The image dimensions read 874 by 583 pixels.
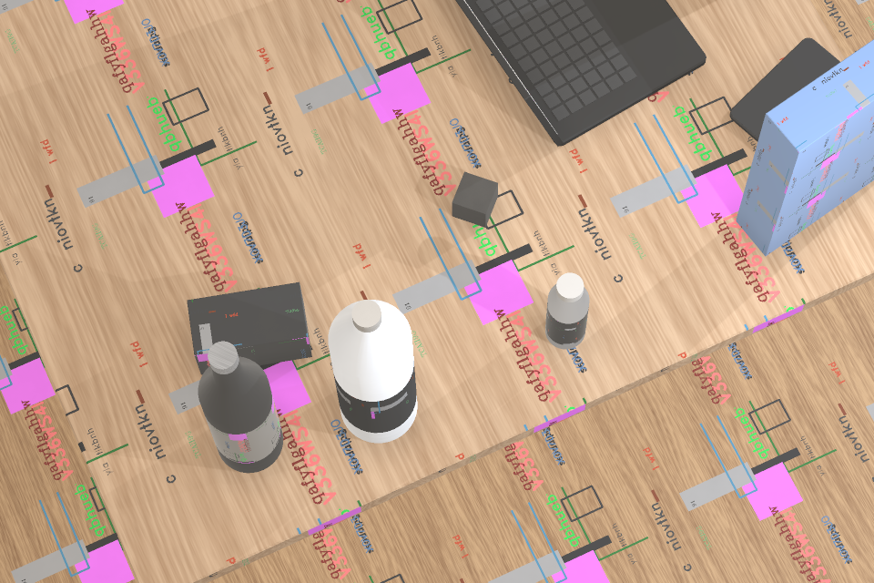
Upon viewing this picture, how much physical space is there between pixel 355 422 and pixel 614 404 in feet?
2.73

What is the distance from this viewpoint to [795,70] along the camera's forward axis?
9.034 ft

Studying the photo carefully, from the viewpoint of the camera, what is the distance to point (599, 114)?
2.73 m

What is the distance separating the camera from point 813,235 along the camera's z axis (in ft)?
8.82

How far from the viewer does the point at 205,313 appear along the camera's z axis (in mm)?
2592

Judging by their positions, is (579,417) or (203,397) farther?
(579,417)

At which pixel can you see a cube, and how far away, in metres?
[474,199], 2.666 metres

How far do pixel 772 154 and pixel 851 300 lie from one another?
942mm

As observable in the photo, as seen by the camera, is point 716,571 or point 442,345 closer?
point 442,345

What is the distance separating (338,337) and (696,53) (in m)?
0.65

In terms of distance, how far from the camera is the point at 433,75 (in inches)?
108.99

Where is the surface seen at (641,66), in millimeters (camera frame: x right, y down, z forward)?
(244, -268, 2754)

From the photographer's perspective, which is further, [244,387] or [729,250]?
[729,250]

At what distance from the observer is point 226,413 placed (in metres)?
2.41

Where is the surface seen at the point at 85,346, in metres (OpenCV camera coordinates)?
(-0.406, 0.064, 2.655)

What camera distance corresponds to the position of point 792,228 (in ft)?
8.69

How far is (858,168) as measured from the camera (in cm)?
261.9

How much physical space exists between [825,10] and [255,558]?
143.6 centimetres
